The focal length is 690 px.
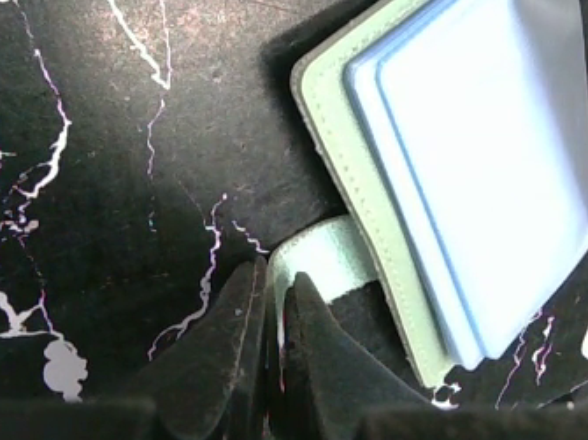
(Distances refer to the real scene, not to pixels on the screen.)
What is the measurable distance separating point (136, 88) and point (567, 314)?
16.0 centimetres

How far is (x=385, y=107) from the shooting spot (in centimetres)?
13.2

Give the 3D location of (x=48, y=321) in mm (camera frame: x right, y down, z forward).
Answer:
(-47, 19, 131)

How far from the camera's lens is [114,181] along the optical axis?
0.125m

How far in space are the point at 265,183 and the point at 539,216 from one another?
0.240 ft

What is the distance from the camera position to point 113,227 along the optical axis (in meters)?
0.129

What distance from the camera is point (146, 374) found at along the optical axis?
90 mm

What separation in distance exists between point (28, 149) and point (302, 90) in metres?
0.049

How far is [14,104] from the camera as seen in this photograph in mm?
110

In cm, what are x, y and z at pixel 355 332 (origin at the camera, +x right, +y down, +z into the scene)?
(1.5, 2.8, 17.3)

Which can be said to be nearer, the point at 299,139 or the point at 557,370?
the point at 299,139

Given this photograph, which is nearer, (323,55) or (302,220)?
(323,55)

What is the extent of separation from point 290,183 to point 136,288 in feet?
0.125

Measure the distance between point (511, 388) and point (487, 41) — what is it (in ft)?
0.410

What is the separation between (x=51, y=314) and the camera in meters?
0.131

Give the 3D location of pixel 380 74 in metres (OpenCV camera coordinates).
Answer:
(0.016, -0.027, 0.127)

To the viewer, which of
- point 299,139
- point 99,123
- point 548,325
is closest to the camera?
point 99,123

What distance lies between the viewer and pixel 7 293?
12.5 cm

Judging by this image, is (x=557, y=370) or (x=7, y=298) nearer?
(x=7, y=298)

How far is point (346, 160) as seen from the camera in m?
0.137

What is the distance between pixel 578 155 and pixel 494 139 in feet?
0.102

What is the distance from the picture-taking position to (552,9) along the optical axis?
144 millimetres

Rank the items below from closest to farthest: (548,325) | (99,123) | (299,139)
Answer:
(99,123)
(299,139)
(548,325)
